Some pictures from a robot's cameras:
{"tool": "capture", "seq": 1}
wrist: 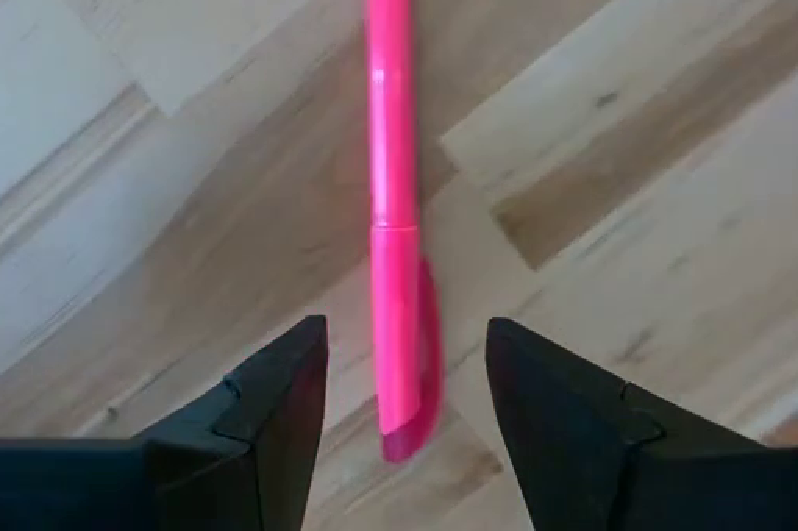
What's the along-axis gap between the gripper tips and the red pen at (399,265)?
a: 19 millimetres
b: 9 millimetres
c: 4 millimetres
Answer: a
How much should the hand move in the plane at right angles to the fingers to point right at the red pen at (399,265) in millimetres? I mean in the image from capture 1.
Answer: left: 3 millimetres, then up: 10 millimetres
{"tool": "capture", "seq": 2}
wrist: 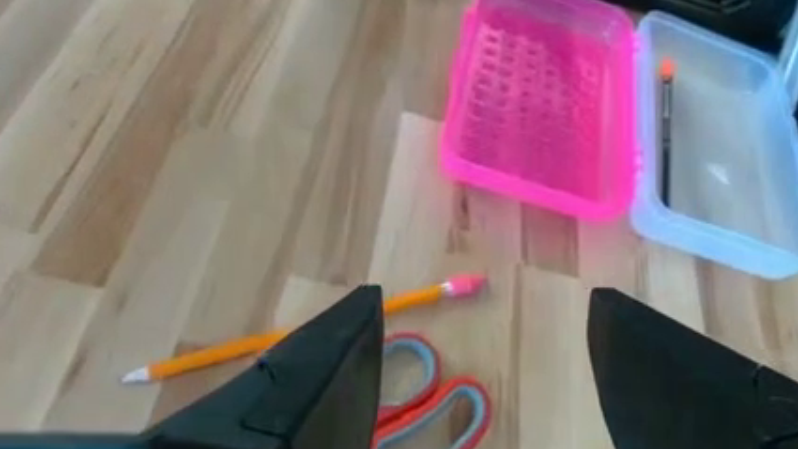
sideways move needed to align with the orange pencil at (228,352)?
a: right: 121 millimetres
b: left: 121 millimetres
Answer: b
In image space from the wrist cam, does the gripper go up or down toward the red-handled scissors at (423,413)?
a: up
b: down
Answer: b
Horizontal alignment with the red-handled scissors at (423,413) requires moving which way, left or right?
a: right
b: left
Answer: b
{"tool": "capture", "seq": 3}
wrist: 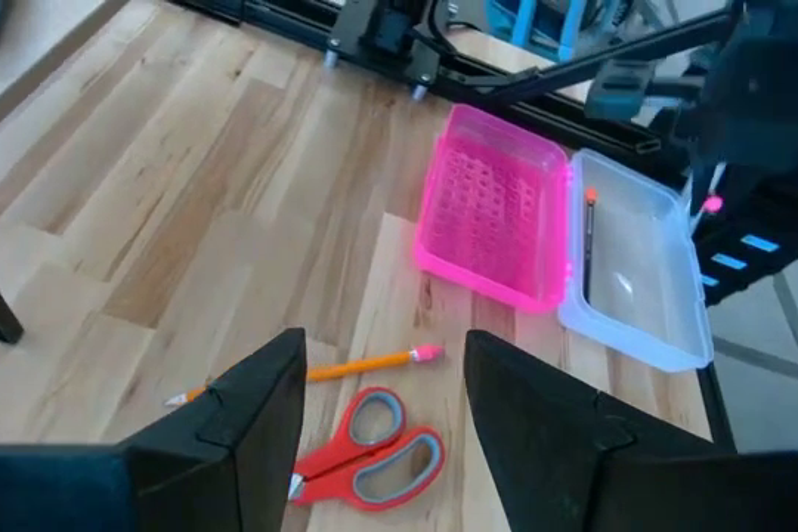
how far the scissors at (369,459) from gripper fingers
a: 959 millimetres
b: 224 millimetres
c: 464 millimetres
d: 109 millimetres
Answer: b
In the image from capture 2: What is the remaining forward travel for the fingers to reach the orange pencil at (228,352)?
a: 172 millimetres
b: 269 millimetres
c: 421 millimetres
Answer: a
